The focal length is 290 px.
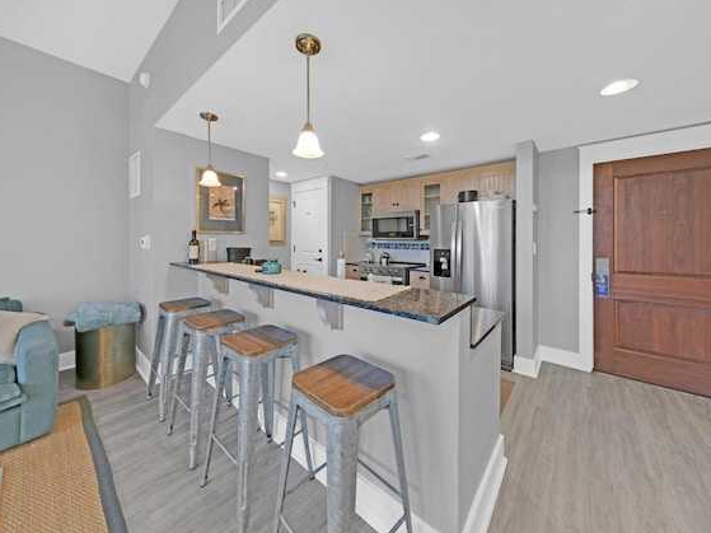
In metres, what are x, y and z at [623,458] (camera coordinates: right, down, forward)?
(1.59, 1.14, 1.76)

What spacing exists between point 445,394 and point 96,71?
412 centimetres

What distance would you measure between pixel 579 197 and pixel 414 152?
1.70 meters

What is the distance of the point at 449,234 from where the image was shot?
11.0 ft

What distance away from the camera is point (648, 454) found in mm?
1792

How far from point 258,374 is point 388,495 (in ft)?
2.55

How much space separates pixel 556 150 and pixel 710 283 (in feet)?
5.54

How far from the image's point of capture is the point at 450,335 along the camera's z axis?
108 cm

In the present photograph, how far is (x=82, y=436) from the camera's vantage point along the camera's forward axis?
180 cm

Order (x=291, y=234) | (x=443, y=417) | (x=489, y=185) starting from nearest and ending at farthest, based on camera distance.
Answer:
(x=443, y=417) → (x=489, y=185) → (x=291, y=234)

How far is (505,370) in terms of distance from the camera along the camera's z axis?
3.07m

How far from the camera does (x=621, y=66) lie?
1639 millimetres

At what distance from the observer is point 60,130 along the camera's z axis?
2.63 meters

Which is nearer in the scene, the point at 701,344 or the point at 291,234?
the point at 701,344

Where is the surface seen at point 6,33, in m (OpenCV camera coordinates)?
(-2.85, -1.90, 2.30)

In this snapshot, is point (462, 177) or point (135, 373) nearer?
point (135, 373)

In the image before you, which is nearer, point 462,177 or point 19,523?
point 19,523

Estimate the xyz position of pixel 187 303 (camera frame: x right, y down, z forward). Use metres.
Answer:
(-1.30, 0.29, 2.20)

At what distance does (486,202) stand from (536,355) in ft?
5.41

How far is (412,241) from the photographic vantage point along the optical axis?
4.17m

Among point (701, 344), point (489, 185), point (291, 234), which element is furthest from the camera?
point (291, 234)

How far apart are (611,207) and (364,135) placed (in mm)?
2426

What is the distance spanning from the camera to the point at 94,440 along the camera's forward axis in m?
1.78
